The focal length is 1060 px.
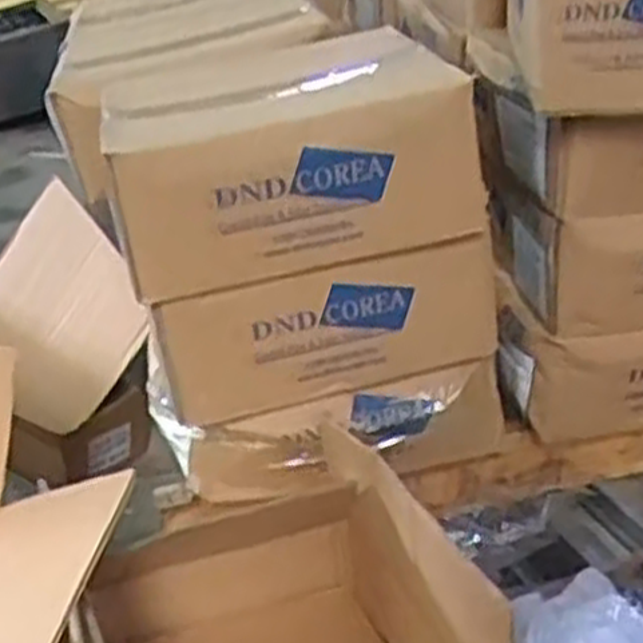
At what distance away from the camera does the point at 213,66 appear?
1119 millimetres

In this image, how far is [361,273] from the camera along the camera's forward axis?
92.7 cm

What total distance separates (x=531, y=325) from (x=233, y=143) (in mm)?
427

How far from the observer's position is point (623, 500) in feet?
3.771

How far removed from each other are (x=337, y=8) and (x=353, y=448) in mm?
888

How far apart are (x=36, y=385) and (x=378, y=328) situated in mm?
485

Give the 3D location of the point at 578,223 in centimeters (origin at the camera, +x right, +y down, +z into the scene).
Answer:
(23.3, -8.9, 96.9)

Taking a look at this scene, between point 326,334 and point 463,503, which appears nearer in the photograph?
point 326,334

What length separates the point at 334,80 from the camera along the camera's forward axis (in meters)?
0.958

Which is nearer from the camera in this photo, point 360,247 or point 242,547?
point 360,247

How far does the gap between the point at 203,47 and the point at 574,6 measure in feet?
1.510

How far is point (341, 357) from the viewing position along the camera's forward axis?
962mm

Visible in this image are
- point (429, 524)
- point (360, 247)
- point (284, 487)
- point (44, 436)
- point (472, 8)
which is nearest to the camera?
point (429, 524)

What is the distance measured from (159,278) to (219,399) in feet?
0.448

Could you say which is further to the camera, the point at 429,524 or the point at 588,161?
the point at 588,161

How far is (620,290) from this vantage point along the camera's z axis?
3.317ft

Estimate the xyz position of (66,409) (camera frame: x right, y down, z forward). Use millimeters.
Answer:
(-303, 105, 1244)

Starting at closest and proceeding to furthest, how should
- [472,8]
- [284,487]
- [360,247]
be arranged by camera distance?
[360,247]
[284,487]
[472,8]

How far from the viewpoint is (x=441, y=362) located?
1006 mm

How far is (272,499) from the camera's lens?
101.6cm

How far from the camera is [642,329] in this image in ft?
3.430

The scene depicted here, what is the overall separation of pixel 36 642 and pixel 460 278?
0.498 metres

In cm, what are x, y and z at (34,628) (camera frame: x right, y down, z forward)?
(-18.6, 19.9, 67.8)
